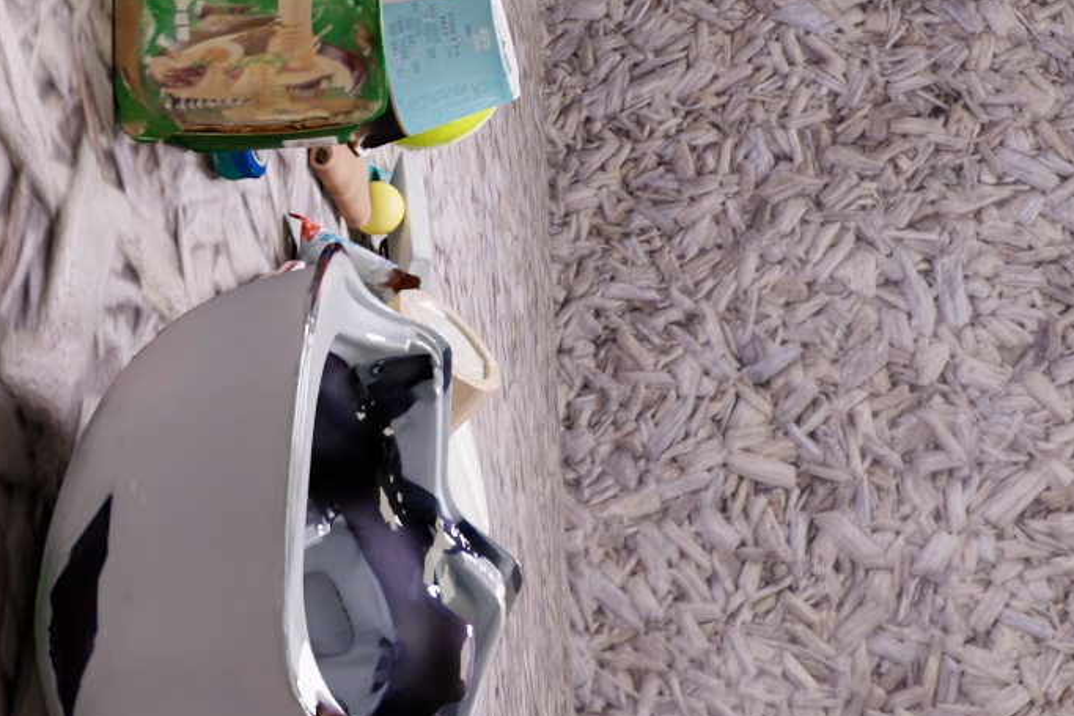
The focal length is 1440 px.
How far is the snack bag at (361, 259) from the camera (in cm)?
88.2
